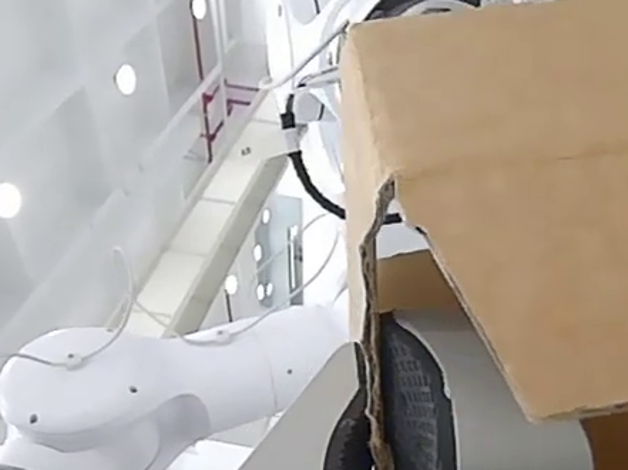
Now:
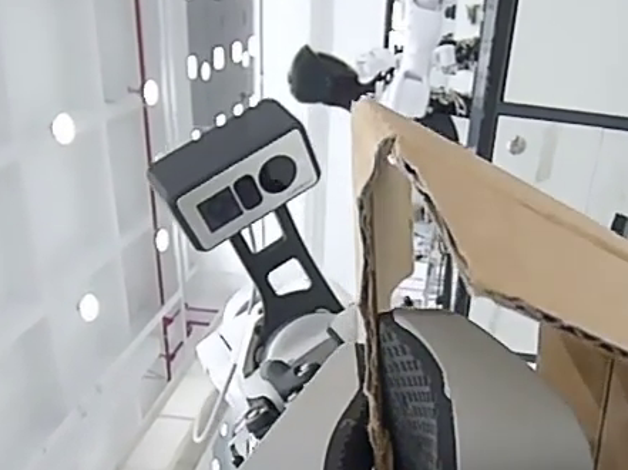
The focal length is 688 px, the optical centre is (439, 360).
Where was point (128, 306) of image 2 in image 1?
[166, 80]
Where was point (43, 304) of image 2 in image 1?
[80, 73]
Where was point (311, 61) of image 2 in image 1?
out of view
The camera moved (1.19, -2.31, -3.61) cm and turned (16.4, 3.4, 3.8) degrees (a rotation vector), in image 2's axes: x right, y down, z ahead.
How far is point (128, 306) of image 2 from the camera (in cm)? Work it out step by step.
Match in image 1: (166, 80)
Lens distortion: small
With the camera's turn undone = (166, 80) rotated by (-16.4, -3.4, -3.8) degrees = (127, 305)
Disparity in x = 127 - 128 = -1 px, too small to triangulate
Depth by eye ~ 601.6 cm
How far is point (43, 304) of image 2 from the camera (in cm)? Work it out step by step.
Match in image 1: (80, 73)
Lens distortion: small
With the camera's turn undone = (80, 73) rotated by (-16.4, -3.4, -3.8) degrees = (42, 303)
Disparity in x = 42 - 43 = -1 px, too small to triangulate
Depth by eye ~ 488.1 cm
